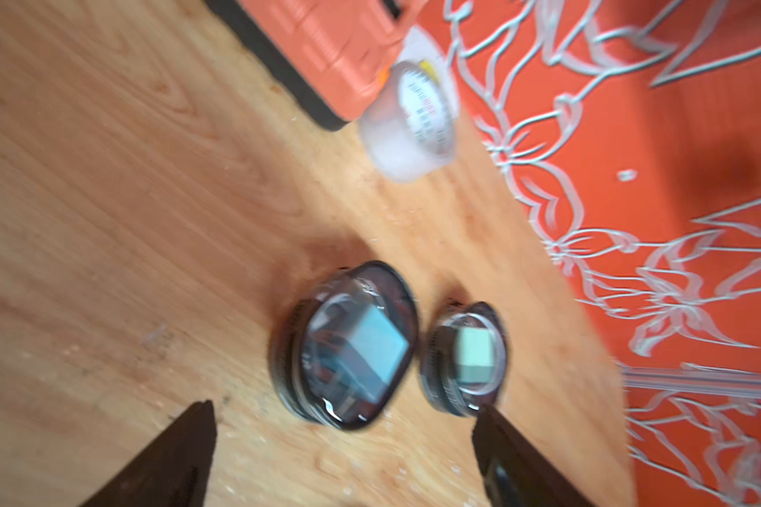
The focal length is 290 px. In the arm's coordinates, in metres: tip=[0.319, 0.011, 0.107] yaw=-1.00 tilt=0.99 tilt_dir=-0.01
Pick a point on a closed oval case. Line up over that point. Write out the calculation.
Closed oval case: at (286, 363)
Where the gripper would land: (241, 391)
Error right in the picture ≈ 0.017 m
Error up in the picture ≈ 0.014 m
Picture right, in the arm's axes = (cos(yaw), sin(yaw)) = (cos(-1.00), sin(-1.00)) = (0.540, -0.841)
Picture up, in the arm's axes = (-sin(yaw), cos(yaw)) = (0.841, 0.540)
Move = error right * picture right + error up * picture up = 0.017 * (0.540, -0.841) + 0.014 * (0.841, 0.540) = (0.021, -0.007) m
Target = tip + move = (0.319, 0.011) + (0.021, -0.007) = (0.340, 0.004) m
Distance to move = sqrt(0.021^2 + (-0.007)^2) = 0.022 m
Lined up already (within 0.02 m)? 0.022 >= 0.02, so no
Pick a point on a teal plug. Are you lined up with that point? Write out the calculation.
Teal plug: at (474, 350)
Where the gripper would land: (241, 391)
Error right in the picture ≈ 0.199 m
Error up in the picture ≈ 0.020 m
Picture right, in the arm's axes = (cos(yaw), sin(yaw)) = (cos(-1.00), sin(-1.00)) = (0.540, -0.841)
Picture up, in the arm's axes = (-sin(yaw), cos(yaw)) = (0.841, 0.540)
Move = error right * picture right + error up * picture up = 0.199 * (0.540, -0.841) + 0.020 * (0.841, 0.540) = (0.124, -0.157) m
Target = tip + move = (0.319, 0.011) + (0.124, -0.157) = (0.443, -0.146) m
Distance to move = sqrt(0.124^2 + (-0.157)^2) = 0.200 m
Lined up (within 0.02 m)? 0.200 >= 0.02, so no
